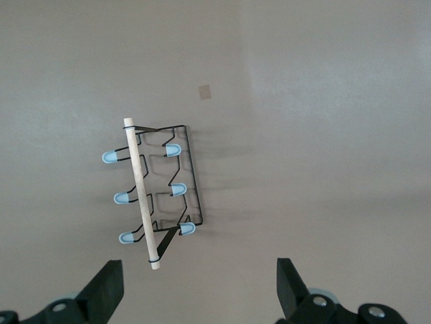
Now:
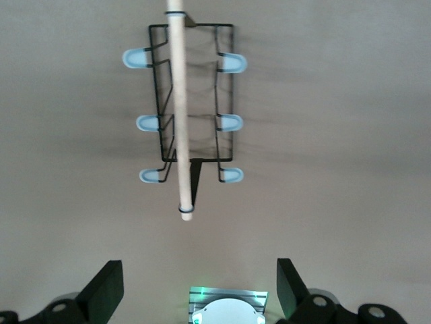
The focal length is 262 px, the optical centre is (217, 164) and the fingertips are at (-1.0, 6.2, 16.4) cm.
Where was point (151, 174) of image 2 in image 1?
[127, 236]
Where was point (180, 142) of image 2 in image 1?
[141, 206]
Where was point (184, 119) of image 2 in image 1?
[142, 190]
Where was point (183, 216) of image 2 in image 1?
[152, 265]
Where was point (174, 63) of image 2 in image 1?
[131, 155]
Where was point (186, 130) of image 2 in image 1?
[145, 198]
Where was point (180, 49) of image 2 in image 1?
[133, 147]
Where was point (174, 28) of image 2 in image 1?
[129, 135]
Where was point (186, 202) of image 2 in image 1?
[153, 253]
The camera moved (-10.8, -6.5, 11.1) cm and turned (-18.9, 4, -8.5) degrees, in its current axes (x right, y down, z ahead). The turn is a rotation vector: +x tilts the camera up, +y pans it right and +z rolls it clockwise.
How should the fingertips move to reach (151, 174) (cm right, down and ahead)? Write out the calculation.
Match in image 1: (127, 236)
Lens distortion: small
With the camera's turn undone = (127, 236) rotated by (18.9, -4, 8.5) degrees = (105, 133)
Disparity in x = 105 - 151 = -46 px
Pixels from centre = 105 - 217 = -112 px
Depth = (focal length * move right - pixels from centre * move ahead) / disparity = (262 * (-10.8) - (-112) * 11.1) / (-46) = (-2829.6 - (-1243.2)) / (-46) = -1586.4 / (-46) = 34.5 cm
Right of the camera = (x - centre x) * depth / focal length = (151 - 217) * 34.5 / 262 = -8.7 cm
Down from the camera = (y - centre y) * depth / focal length = (174 - 164) * 34.5 / 262 = 1.3 cm
From the fingertips = (right, down, depth) - fingertips = (-8.7, 1.3, 34.5) - (-1.0, 6.2, 16.4) = (-7.7, -4.9, 18.1) cm
Between the fingers? no
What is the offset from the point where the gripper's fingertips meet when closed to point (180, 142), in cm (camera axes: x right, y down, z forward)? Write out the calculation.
Match in image 1: (141, 206)
Lens distortion: small
With the camera's turn undone = (141, 206) rotated by (18.9, -4, 8.5) degrees = (121, 105)
Disparity in x = 121 - 180 = -59 px
Pixels from centre = 121 - 217 = -96 px
Depth = (focal length * move right - pixels from centre * move ahead) / disparity = (262 * (-10.8) - (-96) * 11.1) / (-59) = (-2829.6 - (-1065.6)) / (-59) = -1764 / (-59) = 29.9 cm
Right of the camera = (x - centre x) * depth / focal length = (180 - 217) * 29.9 / 262 = -4.2 cm
Down from the camera = (y - centre y) * depth / focal length = (142 - 164) * 29.9 / 262 = -2.5 cm
From the fingertips = (right, down, depth) - fingertips = (-4.2, -2.5, 29.9) - (-1.0, 6.2, 16.4) = (-3.2, -8.7, 13.5) cm
Between the fingers? no
